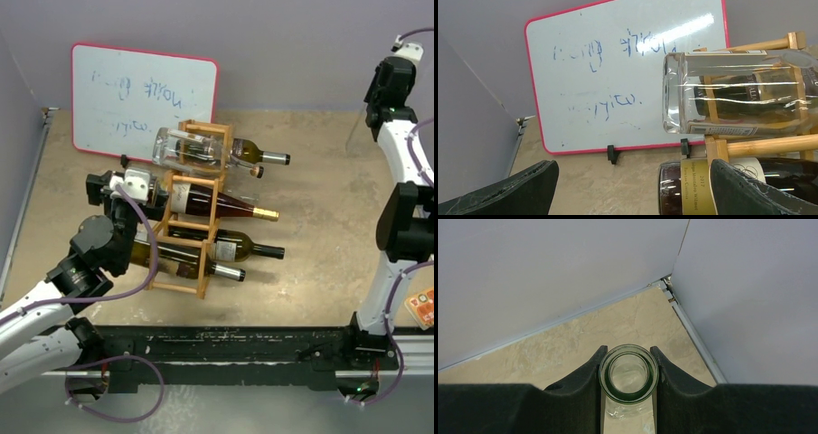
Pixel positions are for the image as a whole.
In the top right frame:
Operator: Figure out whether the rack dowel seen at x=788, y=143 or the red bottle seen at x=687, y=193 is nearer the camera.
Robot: rack dowel
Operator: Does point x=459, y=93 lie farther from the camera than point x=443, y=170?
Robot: yes
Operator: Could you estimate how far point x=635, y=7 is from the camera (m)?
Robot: 0.491
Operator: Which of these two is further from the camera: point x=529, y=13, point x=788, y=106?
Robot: point x=529, y=13
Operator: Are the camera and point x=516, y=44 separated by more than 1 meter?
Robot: no
